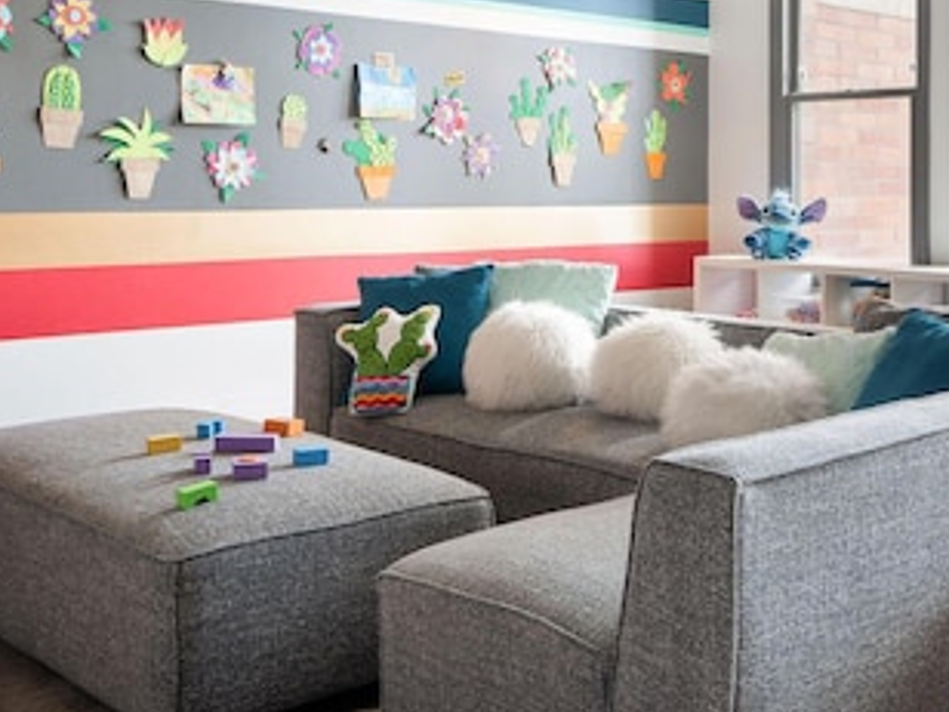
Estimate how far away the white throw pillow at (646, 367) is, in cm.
362.4
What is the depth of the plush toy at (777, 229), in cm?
588.3
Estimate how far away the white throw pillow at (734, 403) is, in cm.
309.6
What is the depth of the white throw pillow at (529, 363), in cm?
382.0
